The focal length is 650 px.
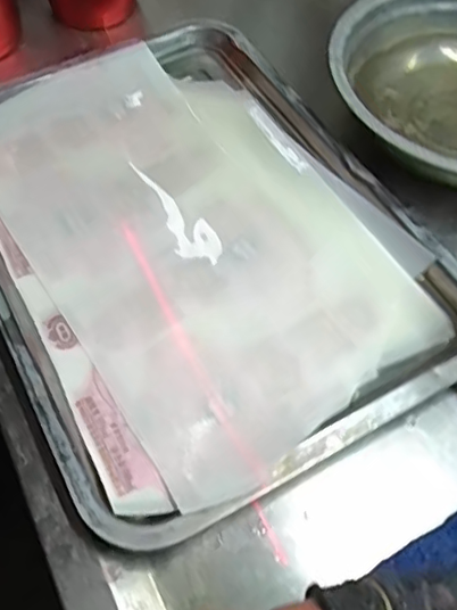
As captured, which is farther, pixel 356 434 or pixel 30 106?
pixel 30 106

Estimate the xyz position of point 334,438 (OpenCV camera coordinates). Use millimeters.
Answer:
(54, 67, 338)

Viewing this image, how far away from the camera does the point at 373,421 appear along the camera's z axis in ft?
1.129

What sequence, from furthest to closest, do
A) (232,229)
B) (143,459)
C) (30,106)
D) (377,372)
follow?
(30,106) → (232,229) → (377,372) → (143,459)

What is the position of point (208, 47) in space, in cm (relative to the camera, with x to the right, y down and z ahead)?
(-1.6, -21.0, 51.4)

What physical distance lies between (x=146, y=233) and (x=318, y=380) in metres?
0.143

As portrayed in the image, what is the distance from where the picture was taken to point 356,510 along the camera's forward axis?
13.36 inches

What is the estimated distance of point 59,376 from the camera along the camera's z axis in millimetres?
360

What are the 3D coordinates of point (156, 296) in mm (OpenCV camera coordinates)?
(-44, -5, 394)

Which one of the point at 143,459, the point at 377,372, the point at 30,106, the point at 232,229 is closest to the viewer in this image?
the point at 143,459

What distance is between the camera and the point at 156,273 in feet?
1.323

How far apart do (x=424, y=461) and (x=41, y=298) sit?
0.236 m

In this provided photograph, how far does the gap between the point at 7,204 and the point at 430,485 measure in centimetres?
30.6

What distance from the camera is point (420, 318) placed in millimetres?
392

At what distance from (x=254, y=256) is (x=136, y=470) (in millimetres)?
154

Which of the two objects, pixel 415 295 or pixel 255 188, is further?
pixel 255 188

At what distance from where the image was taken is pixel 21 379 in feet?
1.139

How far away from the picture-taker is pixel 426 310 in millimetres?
393

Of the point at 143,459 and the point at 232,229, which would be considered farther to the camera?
the point at 232,229

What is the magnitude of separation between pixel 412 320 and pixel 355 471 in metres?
0.099

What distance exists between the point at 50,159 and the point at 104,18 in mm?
185

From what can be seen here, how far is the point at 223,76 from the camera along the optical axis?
49.6cm

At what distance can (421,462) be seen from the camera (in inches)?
13.93
